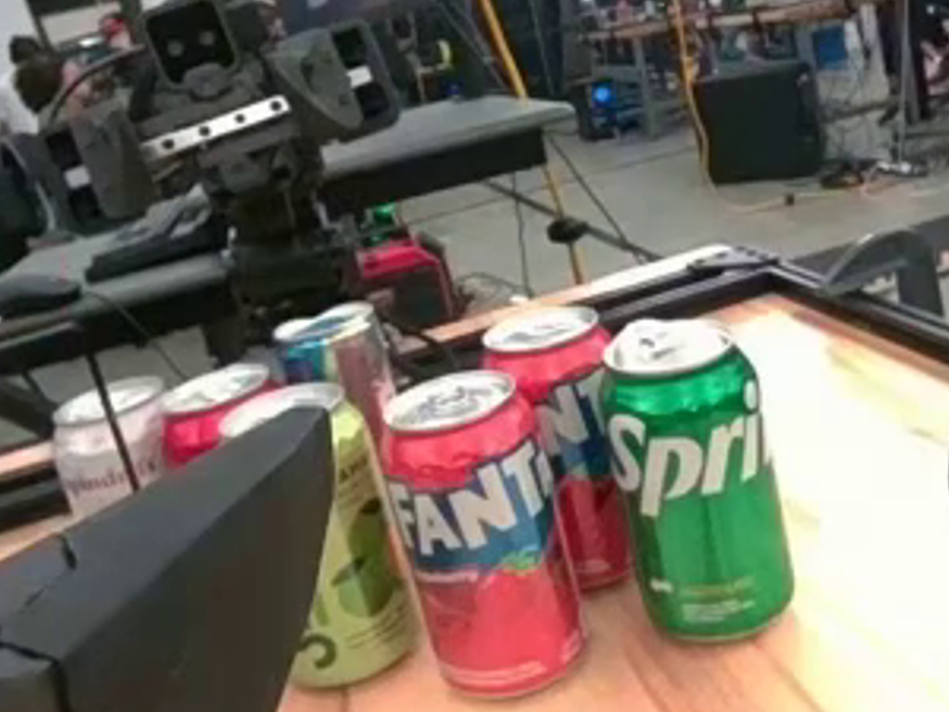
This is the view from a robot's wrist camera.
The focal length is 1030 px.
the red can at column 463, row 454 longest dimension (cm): 13
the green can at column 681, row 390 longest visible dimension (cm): 13
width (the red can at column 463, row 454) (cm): 6
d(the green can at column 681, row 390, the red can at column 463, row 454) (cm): 9
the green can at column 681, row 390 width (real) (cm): 6
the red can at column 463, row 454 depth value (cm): 38
